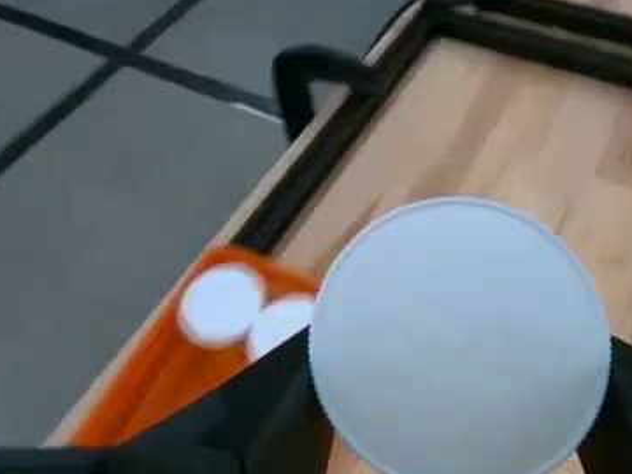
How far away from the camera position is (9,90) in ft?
6.497

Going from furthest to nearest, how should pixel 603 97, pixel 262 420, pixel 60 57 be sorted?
pixel 60 57 → pixel 603 97 → pixel 262 420

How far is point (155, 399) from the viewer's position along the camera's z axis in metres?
0.329

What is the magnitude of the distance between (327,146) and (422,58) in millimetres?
140

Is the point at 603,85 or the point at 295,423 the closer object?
the point at 295,423

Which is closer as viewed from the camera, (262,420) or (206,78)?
(262,420)

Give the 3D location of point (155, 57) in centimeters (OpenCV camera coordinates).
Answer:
(-51.6, -59.0, 197.0)

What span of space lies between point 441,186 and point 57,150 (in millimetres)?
1611

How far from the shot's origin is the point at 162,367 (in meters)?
0.330

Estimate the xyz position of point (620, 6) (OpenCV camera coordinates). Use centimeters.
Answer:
(29.1, -22.3, 50.9)

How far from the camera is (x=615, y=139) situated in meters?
0.422

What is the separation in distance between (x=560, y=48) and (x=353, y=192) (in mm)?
231

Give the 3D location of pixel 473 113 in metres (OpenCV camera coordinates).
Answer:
(0.131, -0.103, 0.463)

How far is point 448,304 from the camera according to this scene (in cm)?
8.1

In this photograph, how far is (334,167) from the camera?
449 mm

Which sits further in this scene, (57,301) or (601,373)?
(57,301)

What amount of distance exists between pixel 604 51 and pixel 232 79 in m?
1.509

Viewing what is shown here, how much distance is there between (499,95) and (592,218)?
143mm

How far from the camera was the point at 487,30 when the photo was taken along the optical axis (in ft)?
1.646

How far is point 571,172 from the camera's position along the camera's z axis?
410mm

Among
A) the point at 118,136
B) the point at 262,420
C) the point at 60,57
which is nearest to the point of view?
the point at 262,420

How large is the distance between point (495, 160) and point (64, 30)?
6.829 feet

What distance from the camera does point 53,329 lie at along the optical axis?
4.669 ft
